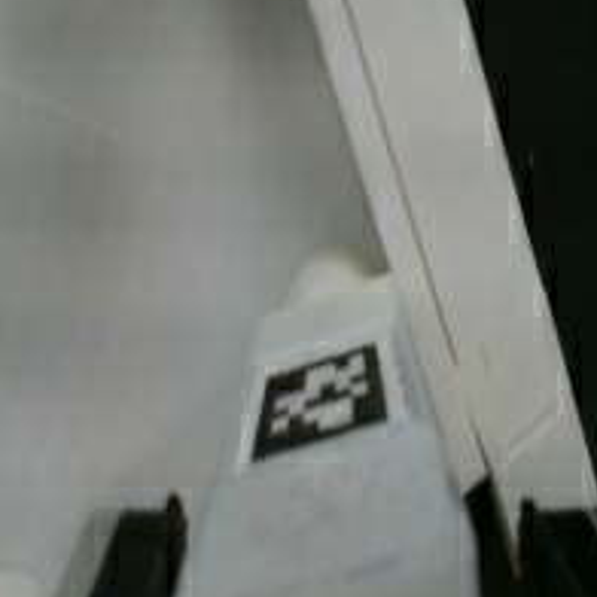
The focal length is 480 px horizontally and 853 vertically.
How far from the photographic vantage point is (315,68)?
12.7cm

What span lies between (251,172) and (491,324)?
0.066m

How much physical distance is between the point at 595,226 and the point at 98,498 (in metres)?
0.150

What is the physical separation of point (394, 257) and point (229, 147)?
5.1 centimetres

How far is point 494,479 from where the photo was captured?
0.364 ft

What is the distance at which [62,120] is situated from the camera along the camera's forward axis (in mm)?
133

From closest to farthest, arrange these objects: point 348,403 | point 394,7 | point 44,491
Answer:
point 348,403 → point 394,7 → point 44,491

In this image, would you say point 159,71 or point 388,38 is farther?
point 159,71

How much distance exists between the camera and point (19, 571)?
155mm

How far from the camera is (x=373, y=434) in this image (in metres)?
0.064

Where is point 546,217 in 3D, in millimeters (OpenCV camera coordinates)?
(68, -12, 129)

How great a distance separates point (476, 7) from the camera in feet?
0.402

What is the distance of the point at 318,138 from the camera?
0.129 meters

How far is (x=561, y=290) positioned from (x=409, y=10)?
0.226 feet

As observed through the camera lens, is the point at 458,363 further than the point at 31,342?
No

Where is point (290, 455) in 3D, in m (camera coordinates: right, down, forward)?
(-0.001, 0.012, 0.065)

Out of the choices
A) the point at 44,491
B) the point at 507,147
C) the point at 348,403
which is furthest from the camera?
the point at 44,491

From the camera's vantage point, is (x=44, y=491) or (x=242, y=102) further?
(x=44, y=491)

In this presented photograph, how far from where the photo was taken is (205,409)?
5.65 inches

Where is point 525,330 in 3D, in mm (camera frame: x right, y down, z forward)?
(50, 4, 105)

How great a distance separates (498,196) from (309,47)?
0.174 ft

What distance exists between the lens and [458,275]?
0.344ft

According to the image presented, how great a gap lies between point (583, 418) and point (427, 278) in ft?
0.214
